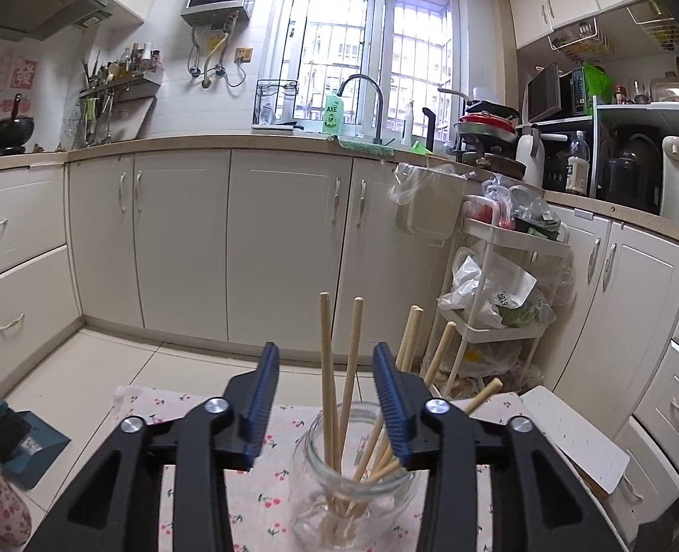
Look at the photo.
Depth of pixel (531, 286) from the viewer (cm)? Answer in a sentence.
The z-distance from the camera to pixel (531, 286) is 64.8 cm.
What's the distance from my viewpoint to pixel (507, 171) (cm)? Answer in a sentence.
Looking through the camera, pixel (507, 171) is about 87.9 cm away.
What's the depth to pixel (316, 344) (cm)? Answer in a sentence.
Pixel (316, 344) sits 103.0 cm from the camera.
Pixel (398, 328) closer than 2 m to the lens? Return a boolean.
true
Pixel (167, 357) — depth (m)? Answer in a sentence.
In this image, the depth of pixel (167, 357) is roughly 0.946 m.
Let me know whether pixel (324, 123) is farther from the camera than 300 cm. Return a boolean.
false
